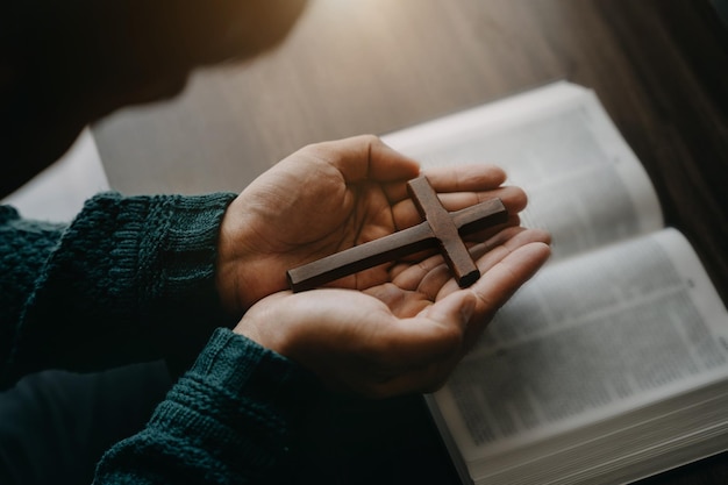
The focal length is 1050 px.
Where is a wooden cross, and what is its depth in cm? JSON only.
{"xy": [411, 241], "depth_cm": 55.8}
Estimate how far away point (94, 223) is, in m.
0.558
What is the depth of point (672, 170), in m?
0.613
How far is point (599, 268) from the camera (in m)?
0.582
